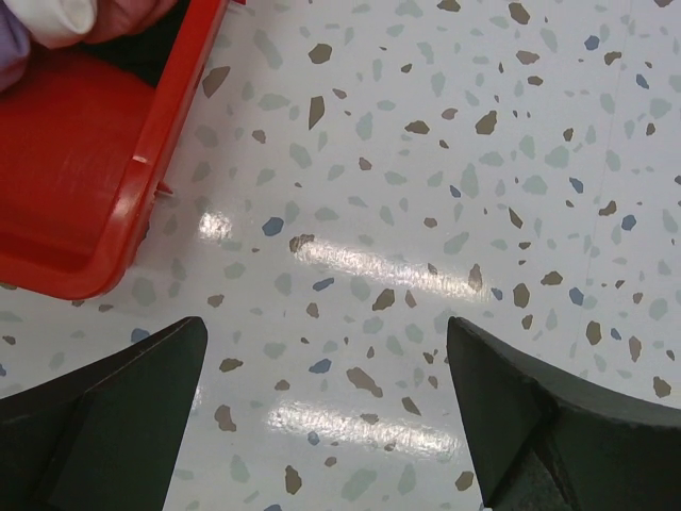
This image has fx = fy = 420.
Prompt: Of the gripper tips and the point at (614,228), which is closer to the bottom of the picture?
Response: The gripper tips.

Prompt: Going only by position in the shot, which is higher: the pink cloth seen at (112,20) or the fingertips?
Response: The pink cloth seen at (112,20).

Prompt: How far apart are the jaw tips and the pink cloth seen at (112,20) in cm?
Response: 21.8 centimetres.

